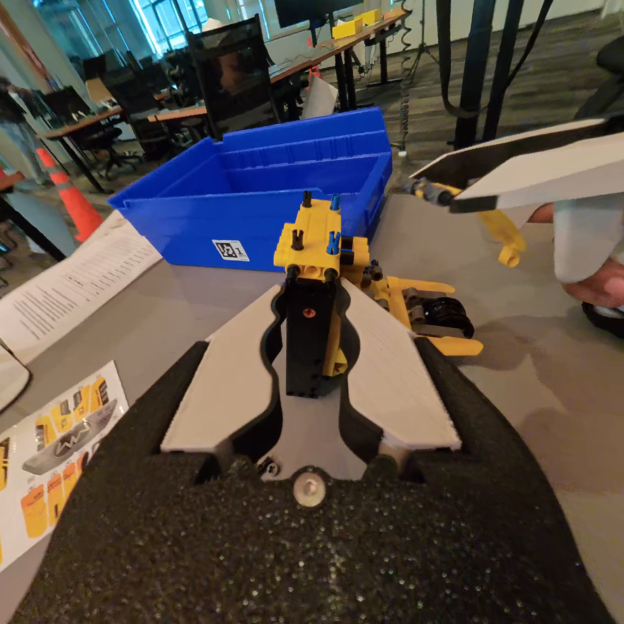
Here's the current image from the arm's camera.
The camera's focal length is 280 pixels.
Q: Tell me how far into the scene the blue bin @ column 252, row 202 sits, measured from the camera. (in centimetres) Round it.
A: 25 cm
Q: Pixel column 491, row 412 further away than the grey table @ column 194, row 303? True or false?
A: false
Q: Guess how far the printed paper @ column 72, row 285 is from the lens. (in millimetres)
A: 424 mm
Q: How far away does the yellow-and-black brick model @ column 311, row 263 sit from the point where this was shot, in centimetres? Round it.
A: 12 cm
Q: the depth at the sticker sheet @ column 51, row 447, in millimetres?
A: 234 mm
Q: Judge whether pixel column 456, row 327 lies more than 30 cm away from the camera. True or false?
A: false
